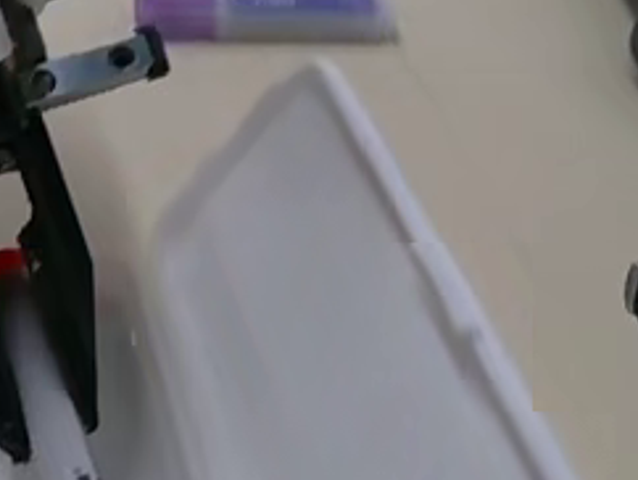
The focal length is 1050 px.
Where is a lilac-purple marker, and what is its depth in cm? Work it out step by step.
Location: (191, 14)
Endpoints: (135, 11), (391, 14)
Apparent size = √((391 - 135)² + (14 - 11)²) = 256 px
Real size ≈ 11.1 cm
Distance from the camera = focal length × real size / apparent size = 1050 × 11.1 / 256 = 45.5 cm
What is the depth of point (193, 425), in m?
0.292
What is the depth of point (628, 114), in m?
0.430
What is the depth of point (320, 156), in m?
0.276
